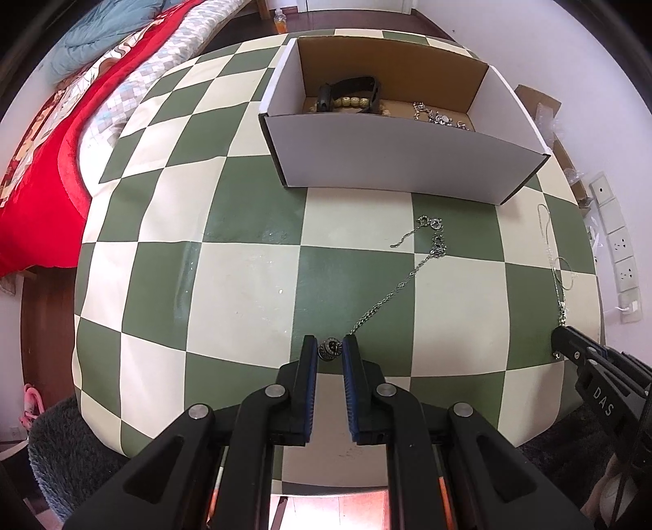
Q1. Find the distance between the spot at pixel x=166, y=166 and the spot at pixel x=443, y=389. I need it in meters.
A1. approx. 0.299 m

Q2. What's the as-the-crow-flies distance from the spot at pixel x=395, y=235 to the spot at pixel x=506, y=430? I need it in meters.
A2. approx. 0.172 m

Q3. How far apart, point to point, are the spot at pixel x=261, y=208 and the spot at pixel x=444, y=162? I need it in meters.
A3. approx. 0.129 m

